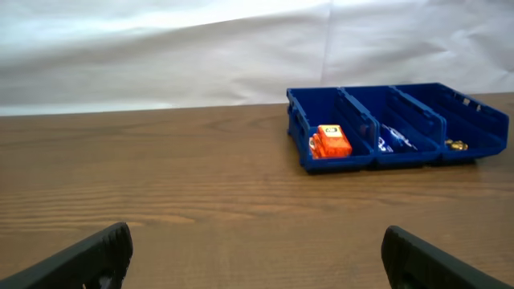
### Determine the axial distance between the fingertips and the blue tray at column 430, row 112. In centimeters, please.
Approx. 31 centimeters

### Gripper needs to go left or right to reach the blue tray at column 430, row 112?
Right

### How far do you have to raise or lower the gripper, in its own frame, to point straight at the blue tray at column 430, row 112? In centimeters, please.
5 centimeters down

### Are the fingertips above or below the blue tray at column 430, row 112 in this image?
Below

